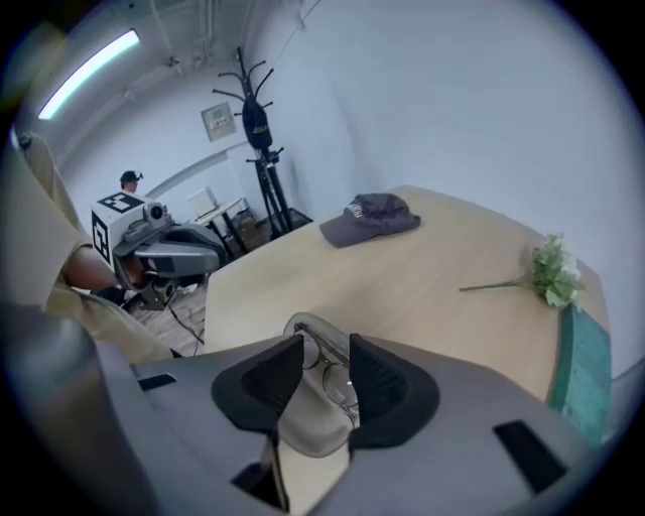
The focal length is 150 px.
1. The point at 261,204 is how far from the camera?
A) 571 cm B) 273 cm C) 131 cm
B
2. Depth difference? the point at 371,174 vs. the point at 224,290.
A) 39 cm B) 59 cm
B
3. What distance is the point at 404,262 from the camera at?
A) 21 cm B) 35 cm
B
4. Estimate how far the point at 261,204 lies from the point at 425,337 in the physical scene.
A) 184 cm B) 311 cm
B
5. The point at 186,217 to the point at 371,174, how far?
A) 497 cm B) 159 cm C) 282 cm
C
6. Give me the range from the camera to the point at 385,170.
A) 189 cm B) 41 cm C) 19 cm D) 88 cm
D
